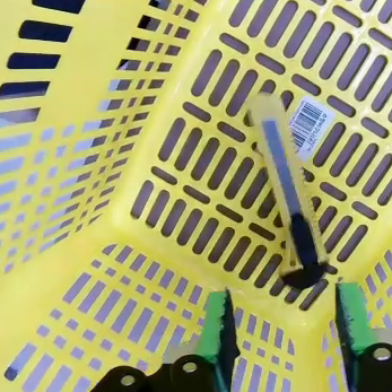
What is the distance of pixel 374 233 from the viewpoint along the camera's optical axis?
27.5 centimetres

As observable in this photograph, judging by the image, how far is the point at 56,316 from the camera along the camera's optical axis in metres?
0.233

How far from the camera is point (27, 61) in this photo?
0.136 m

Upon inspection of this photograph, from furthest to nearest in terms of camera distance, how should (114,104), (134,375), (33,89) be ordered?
(114,104) > (33,89) > (134,375)

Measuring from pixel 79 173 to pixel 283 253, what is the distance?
0.518 ft

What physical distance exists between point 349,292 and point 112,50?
14.7 centimetres

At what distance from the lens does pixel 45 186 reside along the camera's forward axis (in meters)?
0.203

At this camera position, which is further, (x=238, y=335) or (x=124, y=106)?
(x=238, y=335)

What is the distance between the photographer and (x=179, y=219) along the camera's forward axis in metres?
0.309

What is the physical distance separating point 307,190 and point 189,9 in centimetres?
14.4

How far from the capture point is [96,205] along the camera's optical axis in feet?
0.923

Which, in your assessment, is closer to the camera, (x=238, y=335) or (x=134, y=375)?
(x=134, y=375)

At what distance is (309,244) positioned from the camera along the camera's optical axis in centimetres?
26.8

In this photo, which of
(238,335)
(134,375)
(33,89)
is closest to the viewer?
(134,375)

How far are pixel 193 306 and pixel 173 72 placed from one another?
164 mm

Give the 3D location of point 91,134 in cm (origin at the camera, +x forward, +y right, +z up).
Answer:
(21.4, -5.7, 3.3)

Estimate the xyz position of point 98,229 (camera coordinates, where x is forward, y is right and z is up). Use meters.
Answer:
(0.300, -0.073, -0.025)

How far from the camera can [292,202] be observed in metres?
0.268

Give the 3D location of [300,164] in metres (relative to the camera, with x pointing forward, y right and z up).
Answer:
(0.271, 0.071, 0.022)

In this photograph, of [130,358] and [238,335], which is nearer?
[130,358]

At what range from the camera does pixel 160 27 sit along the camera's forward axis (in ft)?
0.688

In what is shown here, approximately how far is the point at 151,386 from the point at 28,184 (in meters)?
0.123

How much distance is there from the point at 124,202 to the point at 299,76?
159 millimetres
